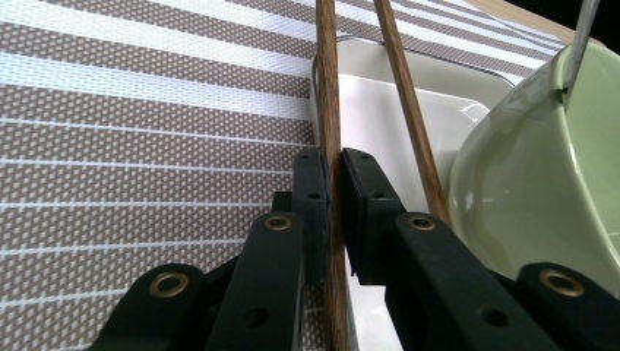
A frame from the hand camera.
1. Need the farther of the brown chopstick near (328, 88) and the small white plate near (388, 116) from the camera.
the small white plate
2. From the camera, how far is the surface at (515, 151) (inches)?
3.9 inches
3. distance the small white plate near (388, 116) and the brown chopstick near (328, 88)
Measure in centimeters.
5.2 centimeters
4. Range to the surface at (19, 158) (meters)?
0.088 meters
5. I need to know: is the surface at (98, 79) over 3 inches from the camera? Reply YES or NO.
YES
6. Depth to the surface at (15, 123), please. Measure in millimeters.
91 millimeters
